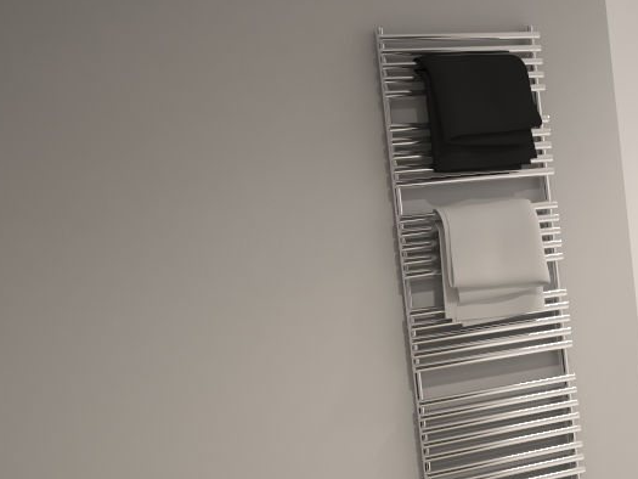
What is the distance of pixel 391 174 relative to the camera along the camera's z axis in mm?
2700

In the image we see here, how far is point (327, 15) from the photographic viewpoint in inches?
106

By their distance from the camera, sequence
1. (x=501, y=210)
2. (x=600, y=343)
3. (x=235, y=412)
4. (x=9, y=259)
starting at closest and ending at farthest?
(x=9, y=259) → (x=235, y=412) → (x=501, y=210) → (x=600, y=343)

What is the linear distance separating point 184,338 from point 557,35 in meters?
1.31

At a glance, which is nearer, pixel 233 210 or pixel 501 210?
pixel 233 210

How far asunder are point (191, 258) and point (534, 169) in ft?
3.09

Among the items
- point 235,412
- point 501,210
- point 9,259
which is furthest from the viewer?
point 501,210

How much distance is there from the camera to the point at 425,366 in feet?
8.77

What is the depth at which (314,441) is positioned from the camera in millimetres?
2602

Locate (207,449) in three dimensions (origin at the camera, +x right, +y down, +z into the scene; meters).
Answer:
(-0.26, 0.49, 2.50)

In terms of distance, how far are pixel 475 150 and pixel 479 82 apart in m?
0.17

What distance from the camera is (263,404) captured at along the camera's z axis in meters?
2.56

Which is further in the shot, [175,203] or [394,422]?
[394,422]

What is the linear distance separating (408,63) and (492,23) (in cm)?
31

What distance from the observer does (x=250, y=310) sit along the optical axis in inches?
101

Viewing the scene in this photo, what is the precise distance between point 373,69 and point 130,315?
86 cm

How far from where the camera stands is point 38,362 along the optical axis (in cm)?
238

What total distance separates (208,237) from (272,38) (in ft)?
1.67

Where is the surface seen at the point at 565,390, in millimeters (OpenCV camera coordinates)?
(656, 402, 2823)

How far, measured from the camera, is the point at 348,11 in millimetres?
2701

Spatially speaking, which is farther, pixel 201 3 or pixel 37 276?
pixel 201 3

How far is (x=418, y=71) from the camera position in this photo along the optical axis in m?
2.72

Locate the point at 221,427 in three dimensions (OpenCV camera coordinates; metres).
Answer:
(-0.23, 0.44, 2.52)
